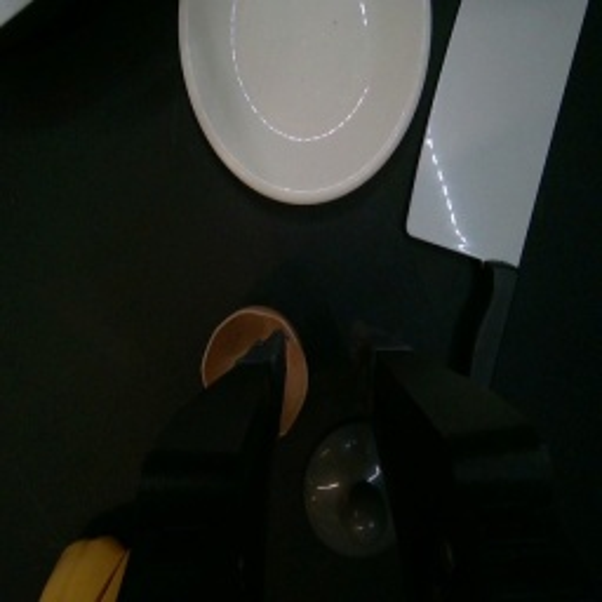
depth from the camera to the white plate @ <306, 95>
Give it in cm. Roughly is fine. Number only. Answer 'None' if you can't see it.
16

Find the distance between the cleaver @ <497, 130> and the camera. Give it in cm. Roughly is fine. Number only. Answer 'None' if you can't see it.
16

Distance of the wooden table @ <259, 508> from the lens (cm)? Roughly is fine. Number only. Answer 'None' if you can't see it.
None

